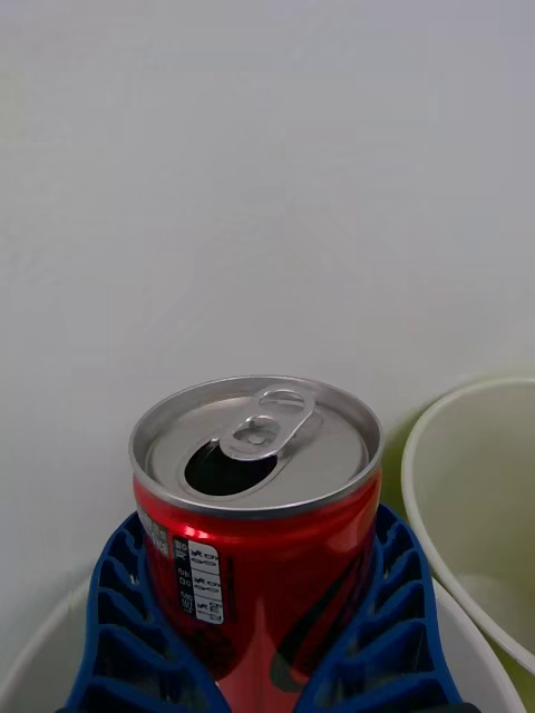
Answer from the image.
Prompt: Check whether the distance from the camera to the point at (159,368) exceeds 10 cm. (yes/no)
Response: Yes.

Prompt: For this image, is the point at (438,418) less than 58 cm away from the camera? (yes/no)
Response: Yes.

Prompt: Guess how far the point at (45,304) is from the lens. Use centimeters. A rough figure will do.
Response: Maybe 16 cm.

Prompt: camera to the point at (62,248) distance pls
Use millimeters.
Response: Roughly 159 mm.

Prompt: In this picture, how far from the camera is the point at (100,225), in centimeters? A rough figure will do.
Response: 16 cm from the camera.

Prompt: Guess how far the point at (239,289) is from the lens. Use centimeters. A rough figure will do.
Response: Close to 20 cm.

